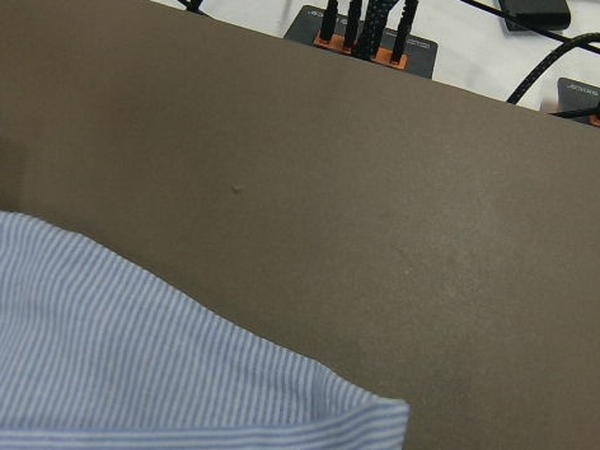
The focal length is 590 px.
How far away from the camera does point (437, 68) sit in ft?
1.316

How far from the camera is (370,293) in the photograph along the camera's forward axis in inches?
8.56

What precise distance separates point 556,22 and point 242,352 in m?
0.348

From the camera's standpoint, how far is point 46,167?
0.756ft

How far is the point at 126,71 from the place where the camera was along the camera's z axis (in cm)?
25.3

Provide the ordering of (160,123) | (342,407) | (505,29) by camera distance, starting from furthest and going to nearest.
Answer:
(505,29) → (160,123) → (342,407)

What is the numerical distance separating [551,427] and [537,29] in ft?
1.014

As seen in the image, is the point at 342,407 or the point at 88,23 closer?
the point at 342,407

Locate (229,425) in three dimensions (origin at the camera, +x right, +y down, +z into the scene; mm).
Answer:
(-22, 64, 186)

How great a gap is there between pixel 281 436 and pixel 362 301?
0.059 metres

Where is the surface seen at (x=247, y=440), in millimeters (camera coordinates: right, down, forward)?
(-16, 67, 182)

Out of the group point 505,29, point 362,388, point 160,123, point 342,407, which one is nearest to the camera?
point 342,407

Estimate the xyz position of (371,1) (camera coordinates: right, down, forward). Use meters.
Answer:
(0.035, -0.110, 0.291)

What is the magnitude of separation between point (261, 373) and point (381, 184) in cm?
9.0

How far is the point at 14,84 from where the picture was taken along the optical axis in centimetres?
24.6

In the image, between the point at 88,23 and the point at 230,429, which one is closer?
the point at 230,429

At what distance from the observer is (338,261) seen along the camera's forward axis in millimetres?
222

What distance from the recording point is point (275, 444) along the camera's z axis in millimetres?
180

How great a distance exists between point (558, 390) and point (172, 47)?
0.209 meters

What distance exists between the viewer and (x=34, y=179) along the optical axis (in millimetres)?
228

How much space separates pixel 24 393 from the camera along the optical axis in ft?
0.619

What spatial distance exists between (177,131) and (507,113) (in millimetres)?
143
